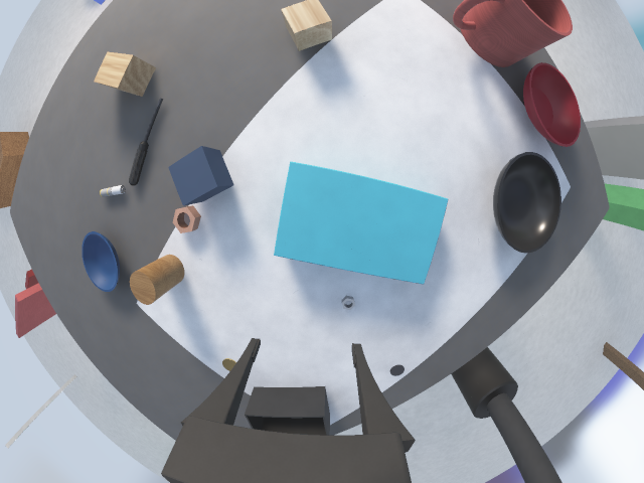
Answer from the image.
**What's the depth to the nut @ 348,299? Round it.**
Approx. 0.25 meters.

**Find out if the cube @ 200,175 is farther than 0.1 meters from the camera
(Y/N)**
Y.

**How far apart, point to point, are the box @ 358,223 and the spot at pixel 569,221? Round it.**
Approx. 0.32 meters.

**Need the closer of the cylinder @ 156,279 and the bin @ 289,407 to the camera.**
The cylinder.

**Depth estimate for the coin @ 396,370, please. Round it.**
Approx. 0.28 meters.

